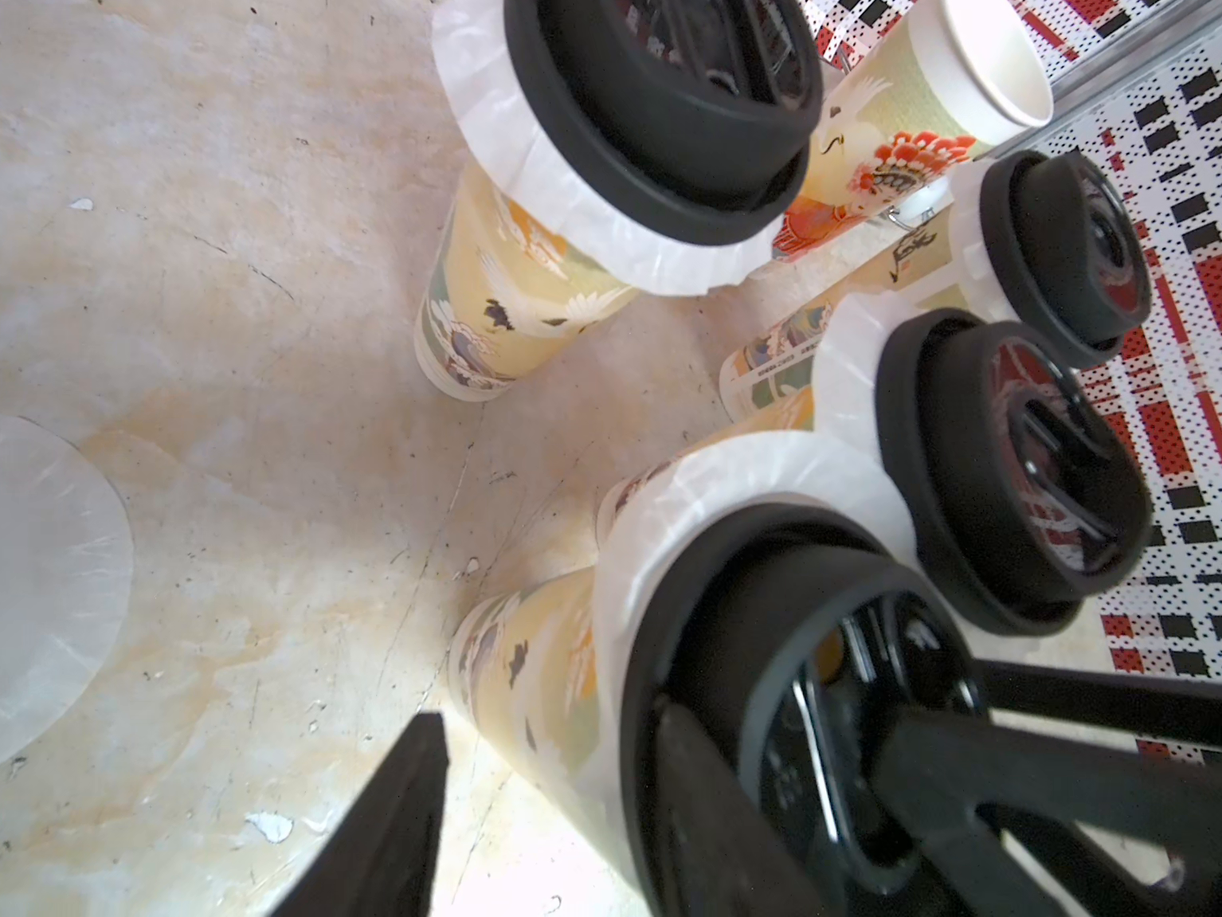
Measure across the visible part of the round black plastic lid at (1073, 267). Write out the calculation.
True size ≈ 8.5 cm
Edge pixels: (1018, 153), (1115, 354)
Size in the image = sqrt((1115 - 1018)^2 + (354 - 153)^2) = 223 px
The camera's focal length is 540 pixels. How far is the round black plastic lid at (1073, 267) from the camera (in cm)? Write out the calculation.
Distance = focal length * true size / size in the image = 540 * 8.5 / 223 = 20.6 cm
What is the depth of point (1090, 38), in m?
0.572
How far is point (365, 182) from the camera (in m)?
0.285
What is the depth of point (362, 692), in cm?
22.7
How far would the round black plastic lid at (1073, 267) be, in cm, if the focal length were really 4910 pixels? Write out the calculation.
Distance = focal length * true size / size in the image = 4910 * 8.5 / 223 = 187.2 cm
